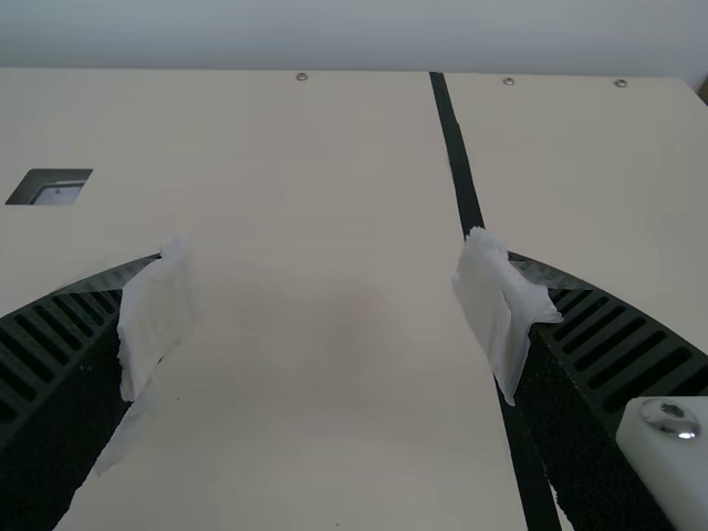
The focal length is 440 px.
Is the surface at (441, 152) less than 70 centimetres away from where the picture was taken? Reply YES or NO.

YES

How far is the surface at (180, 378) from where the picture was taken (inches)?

approx. 11.2 inches

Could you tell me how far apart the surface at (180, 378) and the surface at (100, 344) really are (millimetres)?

approx. 220 millimetres

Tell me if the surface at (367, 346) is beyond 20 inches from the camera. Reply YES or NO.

NO

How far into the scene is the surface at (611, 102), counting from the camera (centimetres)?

approx. 50.7 centimetres

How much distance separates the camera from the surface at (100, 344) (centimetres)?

approx. 8.3 centimetres

